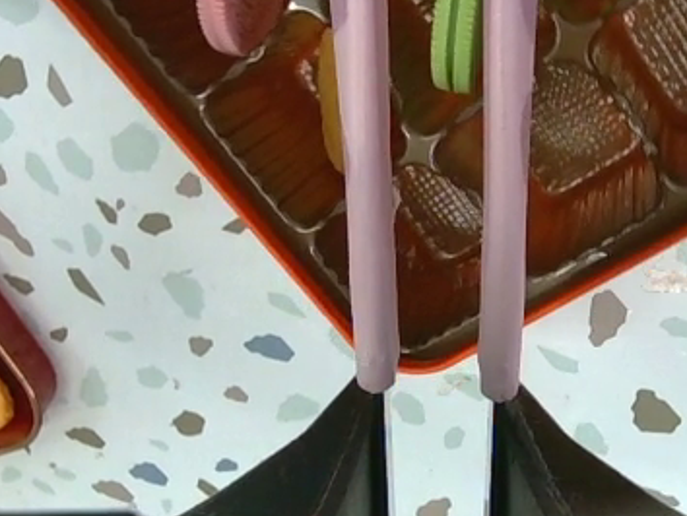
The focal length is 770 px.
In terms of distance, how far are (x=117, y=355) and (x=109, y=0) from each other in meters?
0.166

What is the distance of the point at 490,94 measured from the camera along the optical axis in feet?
0.298

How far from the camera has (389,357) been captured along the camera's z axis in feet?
0.365

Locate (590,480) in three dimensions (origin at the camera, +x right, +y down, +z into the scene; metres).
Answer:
(0.029, 0.026, 0.087)

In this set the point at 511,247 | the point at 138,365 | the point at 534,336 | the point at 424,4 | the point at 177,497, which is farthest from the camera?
the point at 177,497

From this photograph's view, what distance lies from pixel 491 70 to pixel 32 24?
22.0cm

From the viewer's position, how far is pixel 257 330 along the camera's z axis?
11.46 inches

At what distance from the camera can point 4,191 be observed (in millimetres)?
304

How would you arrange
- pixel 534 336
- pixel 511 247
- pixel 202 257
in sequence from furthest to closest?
1. pixel 202 257
2. pixel 534 336
3. pixel 511 247

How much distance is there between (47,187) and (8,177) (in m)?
0.016

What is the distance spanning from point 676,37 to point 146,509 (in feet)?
0.986

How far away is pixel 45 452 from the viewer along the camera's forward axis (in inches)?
14.46

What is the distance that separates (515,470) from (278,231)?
133 mm

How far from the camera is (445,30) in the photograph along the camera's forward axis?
0.177 meters

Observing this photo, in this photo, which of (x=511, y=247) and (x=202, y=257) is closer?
(x=511, y=247)

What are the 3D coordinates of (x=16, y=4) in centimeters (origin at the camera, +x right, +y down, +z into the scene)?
(-10.5, -8.2, 26.6)

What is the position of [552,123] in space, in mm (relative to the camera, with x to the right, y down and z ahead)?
(57, -37, 205)

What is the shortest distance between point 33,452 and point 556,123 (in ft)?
0.950

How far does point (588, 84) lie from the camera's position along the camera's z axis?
0.200m

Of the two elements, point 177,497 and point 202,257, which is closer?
point 202,257

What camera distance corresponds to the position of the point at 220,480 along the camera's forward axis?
1.099 feet

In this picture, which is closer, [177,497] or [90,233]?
[90,233]

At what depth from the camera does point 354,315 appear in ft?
0.356
